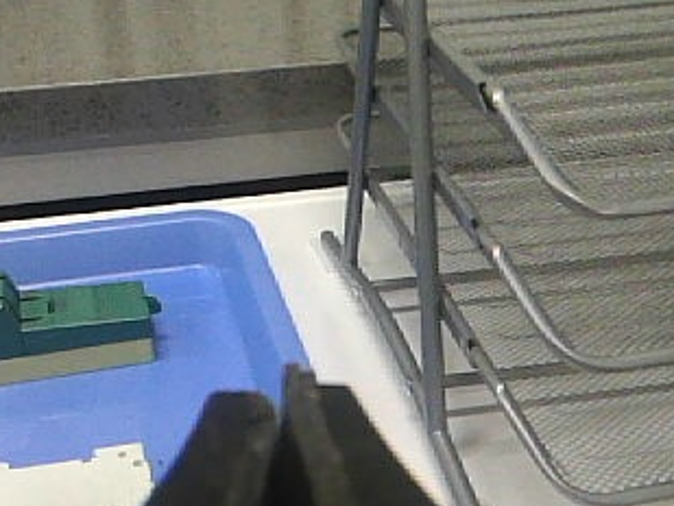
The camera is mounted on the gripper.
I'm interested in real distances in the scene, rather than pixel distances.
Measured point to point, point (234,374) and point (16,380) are 114 mm apart.
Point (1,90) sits 680 mm from the camera.
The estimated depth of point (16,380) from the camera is 554 mm.
